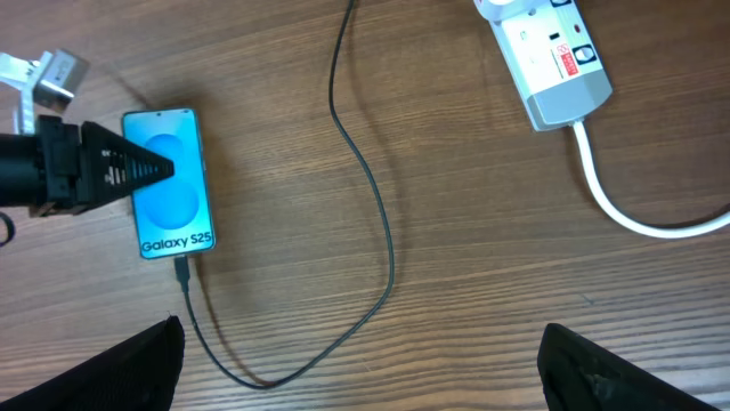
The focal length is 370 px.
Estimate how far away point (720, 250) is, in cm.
30.7
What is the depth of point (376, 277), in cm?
34.5
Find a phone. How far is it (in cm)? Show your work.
Position in the image: (173, 217)
Opposite edges: (158, 110), (178, 254)
Apparent span = √((178 - 158)² + (254 - 110)²) = 145 px
Actual span ≈ 14.2 cm
Depth = focal length × actual span / apparent span = 370 × 14.2 / 145 = 36.2 cm
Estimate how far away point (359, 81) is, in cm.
35.9
